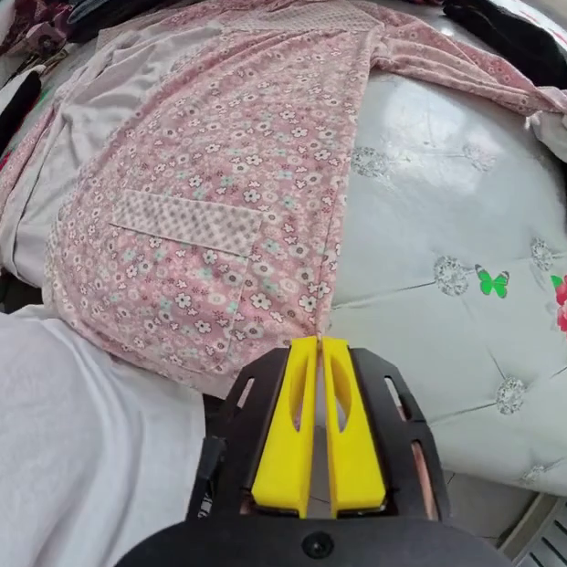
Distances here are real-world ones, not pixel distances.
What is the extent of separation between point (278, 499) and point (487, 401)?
0.534ft

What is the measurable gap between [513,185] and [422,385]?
187mm

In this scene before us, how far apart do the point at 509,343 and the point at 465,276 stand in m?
0.059

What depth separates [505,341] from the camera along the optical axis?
0.427 feet

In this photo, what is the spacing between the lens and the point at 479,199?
0.154 m

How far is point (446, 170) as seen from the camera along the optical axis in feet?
0.528

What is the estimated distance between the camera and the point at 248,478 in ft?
0.171

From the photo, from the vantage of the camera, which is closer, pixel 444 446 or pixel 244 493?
pixel 244 493

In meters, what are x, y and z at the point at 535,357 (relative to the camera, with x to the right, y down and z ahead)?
(0.187, 0.043, 0.123)

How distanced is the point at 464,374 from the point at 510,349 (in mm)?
44

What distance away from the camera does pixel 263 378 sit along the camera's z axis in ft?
0.284

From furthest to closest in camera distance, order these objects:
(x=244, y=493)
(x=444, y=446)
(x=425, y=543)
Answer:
(x=444, y=446) > (x=244, y=493) > (x=425, y=543)

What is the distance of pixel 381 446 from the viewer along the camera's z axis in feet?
0.186

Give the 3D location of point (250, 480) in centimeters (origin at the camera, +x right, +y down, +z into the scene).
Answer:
(-1.0, 5.0, 5.2)

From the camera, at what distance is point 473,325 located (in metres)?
0.137

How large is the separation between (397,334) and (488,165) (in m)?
0.167

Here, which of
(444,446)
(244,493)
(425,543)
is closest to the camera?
(425,543)

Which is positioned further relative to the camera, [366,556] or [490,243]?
[490,243]

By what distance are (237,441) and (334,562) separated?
4.3cm

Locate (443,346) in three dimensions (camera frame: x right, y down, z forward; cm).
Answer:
(10.2, 3.6, 13.7)

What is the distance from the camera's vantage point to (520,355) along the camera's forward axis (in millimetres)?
126

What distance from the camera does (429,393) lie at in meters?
0.132

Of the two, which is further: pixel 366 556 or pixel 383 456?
pixel 383 456
